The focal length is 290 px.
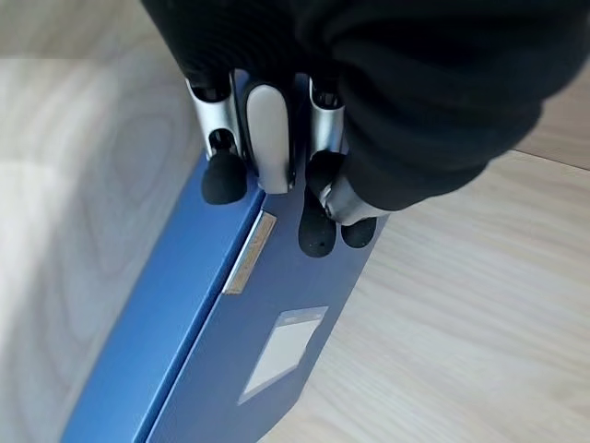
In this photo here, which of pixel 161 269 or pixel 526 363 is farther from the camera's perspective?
pixel 526 363

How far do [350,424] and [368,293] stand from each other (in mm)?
129

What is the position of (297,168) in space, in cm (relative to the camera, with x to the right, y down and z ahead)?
(-0.2, -3.0, 12.6)

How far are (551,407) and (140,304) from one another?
1.039 feet

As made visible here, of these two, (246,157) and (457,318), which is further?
(457,318)

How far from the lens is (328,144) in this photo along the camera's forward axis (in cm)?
11.2

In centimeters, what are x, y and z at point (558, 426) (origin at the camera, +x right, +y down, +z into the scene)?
(20.9, 15.4, 23.2)

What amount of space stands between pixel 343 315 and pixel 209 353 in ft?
0.64

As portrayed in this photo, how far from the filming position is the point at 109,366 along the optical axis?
13.1 centimetres

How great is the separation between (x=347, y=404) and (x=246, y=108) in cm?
29.5

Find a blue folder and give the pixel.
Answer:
[230, 341]

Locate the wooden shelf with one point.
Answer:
(460,304)

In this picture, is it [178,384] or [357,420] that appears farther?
[357,420]

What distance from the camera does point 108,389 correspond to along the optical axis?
0.13 metres

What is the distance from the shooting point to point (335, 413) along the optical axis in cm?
29.4

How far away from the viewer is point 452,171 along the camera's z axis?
64 mm

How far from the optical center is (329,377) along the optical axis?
300 millimetres

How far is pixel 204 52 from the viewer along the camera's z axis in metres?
0.07

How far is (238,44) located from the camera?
0.07 metres
